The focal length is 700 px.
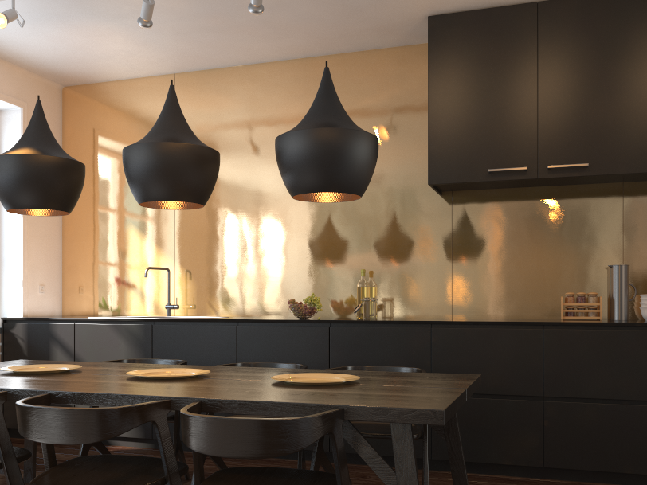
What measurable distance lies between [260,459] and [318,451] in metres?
1.18

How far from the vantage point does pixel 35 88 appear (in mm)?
5643

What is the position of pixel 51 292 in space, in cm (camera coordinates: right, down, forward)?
(-221, 41, 568)

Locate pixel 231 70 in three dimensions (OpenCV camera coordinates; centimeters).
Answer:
(-70, -130, 547)

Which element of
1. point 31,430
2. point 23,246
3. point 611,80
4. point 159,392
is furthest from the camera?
point 23,246

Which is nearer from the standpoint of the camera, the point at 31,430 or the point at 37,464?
the point at 31,430

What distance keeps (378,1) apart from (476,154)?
1082 mm

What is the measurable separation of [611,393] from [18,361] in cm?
322

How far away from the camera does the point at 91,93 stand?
19.2ft

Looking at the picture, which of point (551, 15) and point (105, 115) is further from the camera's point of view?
point (105, 115)

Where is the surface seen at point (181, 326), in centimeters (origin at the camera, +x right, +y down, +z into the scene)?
(-95, 56, 464)

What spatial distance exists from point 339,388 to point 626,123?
258 centimetres

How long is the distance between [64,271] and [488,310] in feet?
11.3

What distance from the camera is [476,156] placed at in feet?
14.3

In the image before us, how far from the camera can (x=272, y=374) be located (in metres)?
3.05

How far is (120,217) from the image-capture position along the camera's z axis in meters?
5.68

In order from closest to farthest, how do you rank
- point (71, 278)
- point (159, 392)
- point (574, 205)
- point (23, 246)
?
point (159, 392) → point (574, 205) → point (23, 246) → point (71, 278)

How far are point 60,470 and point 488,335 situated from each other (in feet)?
8.13

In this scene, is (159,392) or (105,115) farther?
(105,115)

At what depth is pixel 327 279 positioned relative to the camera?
16.7ft

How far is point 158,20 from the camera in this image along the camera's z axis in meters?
4.59

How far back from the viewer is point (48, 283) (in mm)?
5651

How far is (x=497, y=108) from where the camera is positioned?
4.35 meters
